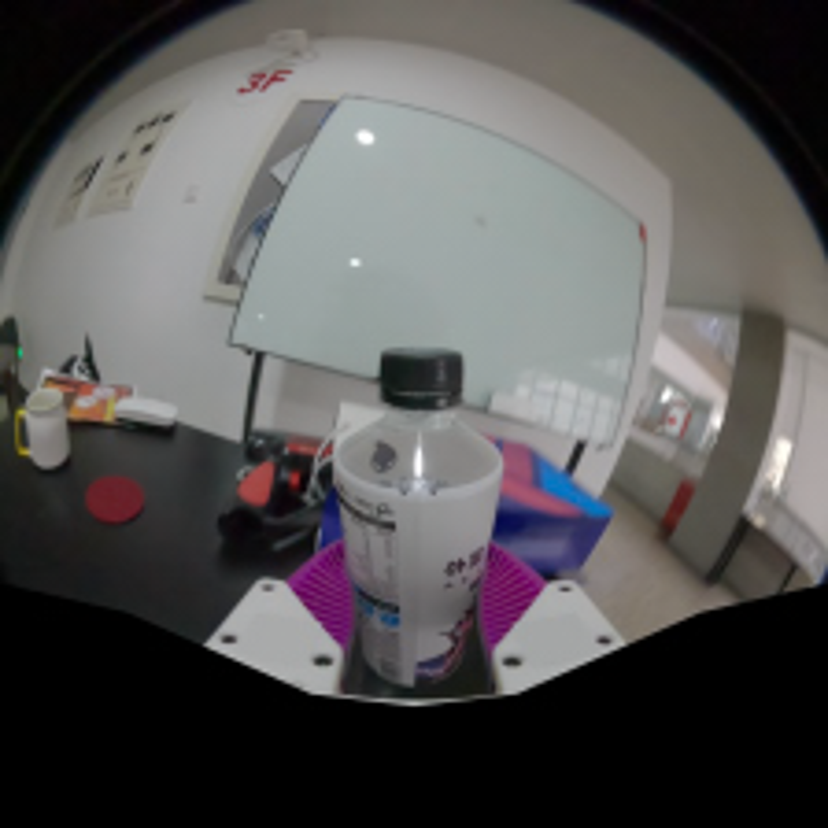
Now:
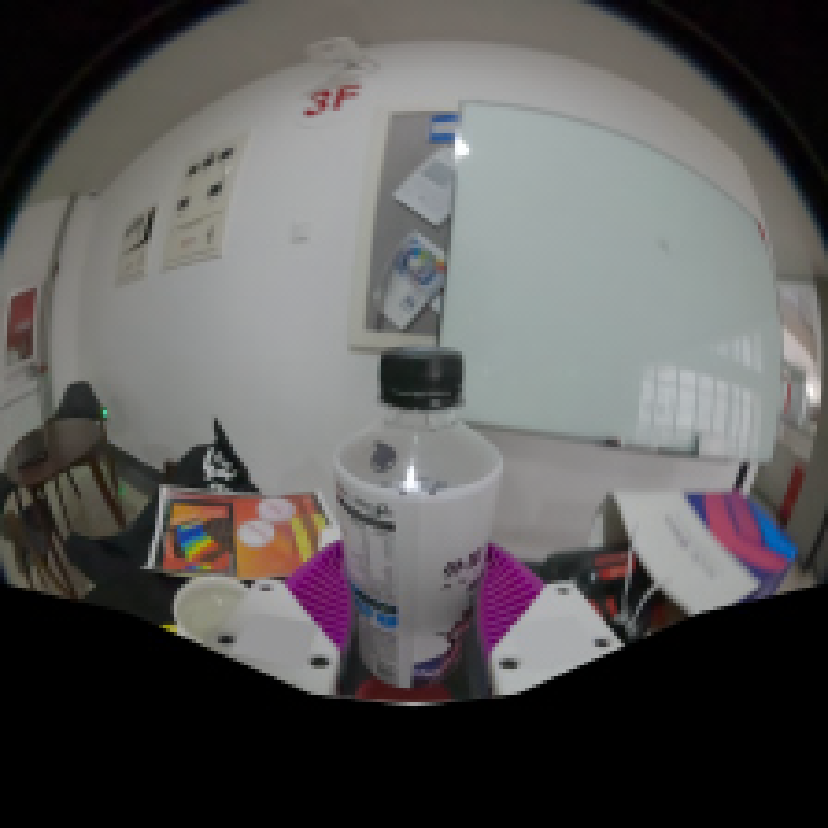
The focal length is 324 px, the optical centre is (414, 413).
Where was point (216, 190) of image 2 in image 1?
[147, 149]
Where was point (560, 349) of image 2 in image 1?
[344, 296]
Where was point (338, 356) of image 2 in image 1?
[192, 304]
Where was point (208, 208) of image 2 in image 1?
[136, 164]
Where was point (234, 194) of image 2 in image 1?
[159, 154]
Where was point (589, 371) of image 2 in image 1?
[368, 318]
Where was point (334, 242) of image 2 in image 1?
[214, 204]
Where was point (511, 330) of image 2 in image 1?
[305, 278]
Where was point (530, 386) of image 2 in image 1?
[312, 324]
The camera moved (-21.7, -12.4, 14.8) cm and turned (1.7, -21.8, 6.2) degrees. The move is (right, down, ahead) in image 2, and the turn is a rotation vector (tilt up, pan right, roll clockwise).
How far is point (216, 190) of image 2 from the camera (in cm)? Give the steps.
Match in image 1: (147, 149)
Lens distortion: too large to triangulate
Estimated depth ≈ 106.4 cm
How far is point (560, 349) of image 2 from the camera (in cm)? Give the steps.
Match in image 1: (344, 296)
Lens distortion: too large to triangulate
Estimated depth ≈ 62.5 cm
